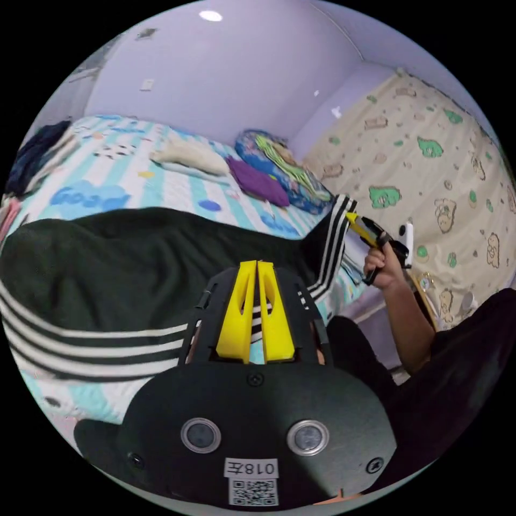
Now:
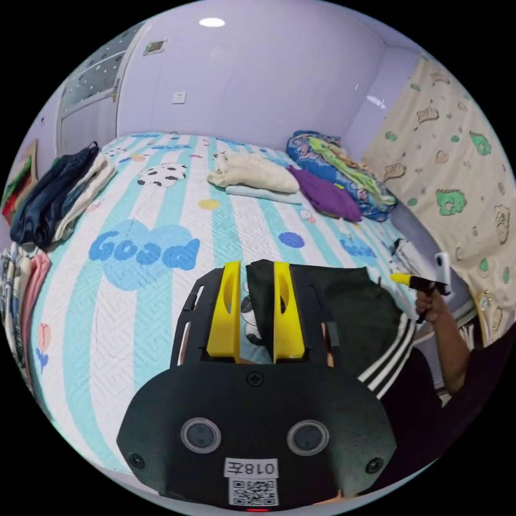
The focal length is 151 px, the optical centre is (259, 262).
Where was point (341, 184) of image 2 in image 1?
[275, 176]
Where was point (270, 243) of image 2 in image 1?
[189, 205]
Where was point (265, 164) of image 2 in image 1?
[202, 149]
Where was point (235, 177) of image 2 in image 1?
[171, 155]
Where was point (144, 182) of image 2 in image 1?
[99, 155]
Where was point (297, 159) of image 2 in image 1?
[241, 153]
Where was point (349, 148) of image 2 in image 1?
[294, 149]
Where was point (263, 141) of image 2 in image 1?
[214, 135]
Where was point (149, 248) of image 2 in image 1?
[93, 198]
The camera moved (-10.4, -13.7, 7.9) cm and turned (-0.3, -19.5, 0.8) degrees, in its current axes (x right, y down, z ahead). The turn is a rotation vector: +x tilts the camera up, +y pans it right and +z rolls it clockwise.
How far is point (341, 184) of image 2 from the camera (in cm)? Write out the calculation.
Same point in image 1: (275, 176)
Lens distortion: too large to triangulate
Estimated depth ≈ 89.0 cm
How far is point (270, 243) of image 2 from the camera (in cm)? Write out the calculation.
Same point in image 1: (189, 205)
Lens distortion: too large to triangulate
Estimated depth ≈ 42.3 cm
